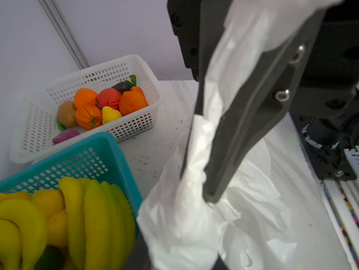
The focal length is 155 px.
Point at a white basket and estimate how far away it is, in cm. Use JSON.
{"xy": [38, 130], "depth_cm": 40.5}
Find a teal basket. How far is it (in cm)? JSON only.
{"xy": [55, 161], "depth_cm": 30.3}
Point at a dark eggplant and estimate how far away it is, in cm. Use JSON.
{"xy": [122, 86], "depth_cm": 50.9}
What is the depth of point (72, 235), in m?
0.234
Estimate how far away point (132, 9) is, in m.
0.485
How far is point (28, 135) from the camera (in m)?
0.369
